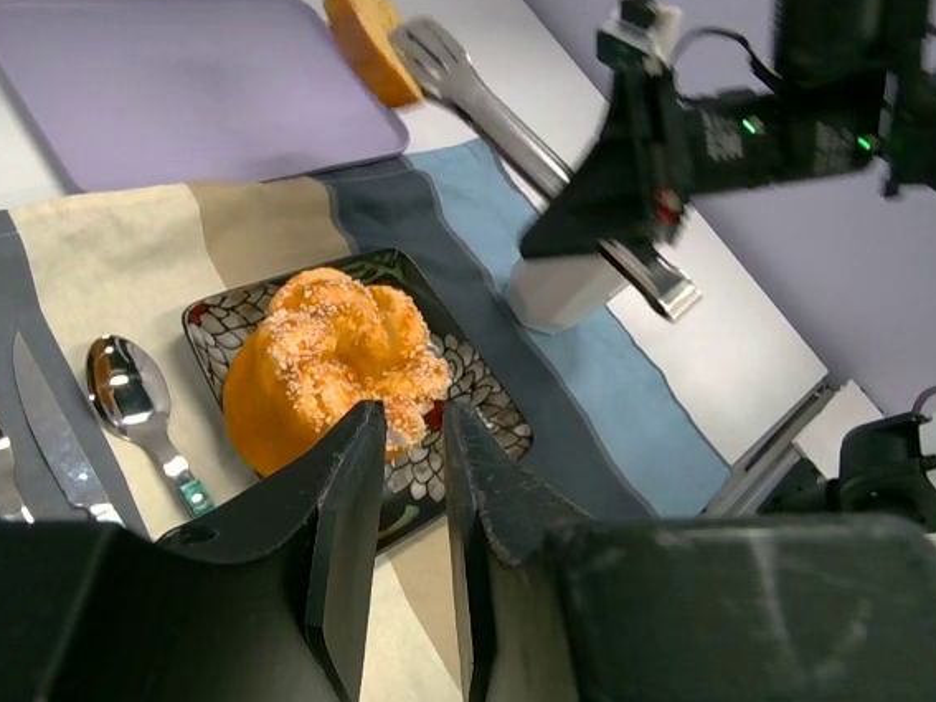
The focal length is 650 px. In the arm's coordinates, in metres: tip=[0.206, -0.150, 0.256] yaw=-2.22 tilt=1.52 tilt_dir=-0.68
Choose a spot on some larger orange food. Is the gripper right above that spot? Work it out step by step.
Larger orange food: at (337, 341)
Going straight down, the gripper lands at: (215, 625)
Error right in the picture: about 0.028 m
Error up in the picture: about 0.137 m
Picture right, in the arm's axes = (cos(yaw), sin(yaw)) = (cos(-2.22), sin(-2.22)) = (-0.605, -0.797)
Picture up, in the arm's axes = (-sin(yaw), cos(yaw)) = (0.797, -0.605)
Move = error right * picture right + error up * picture up = 0.028 * (-0.605, -0.797) + 0.137 * (0.797, -0.605) = (0.092, -0.105) m
Goal = tip + move = (0.206, -0.150) + (0.092, -0.105) = (0.298, -0.255) m
Distance to move = sqrt(0.092^2 + (-0.105)^2) = 0.140 m
Lined up (within 0.02 m)? 0.140 >= 0.02, so no
